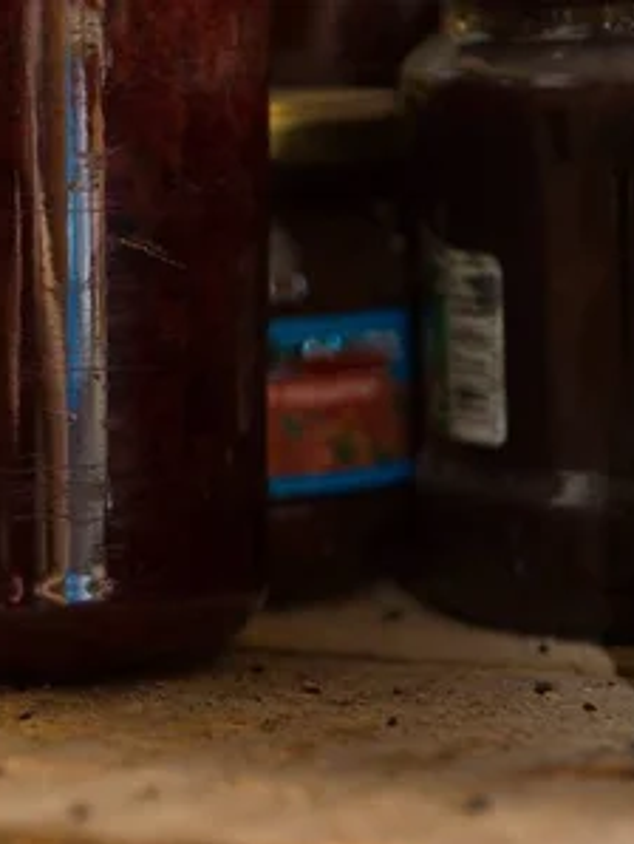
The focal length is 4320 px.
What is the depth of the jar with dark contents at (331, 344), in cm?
82.1
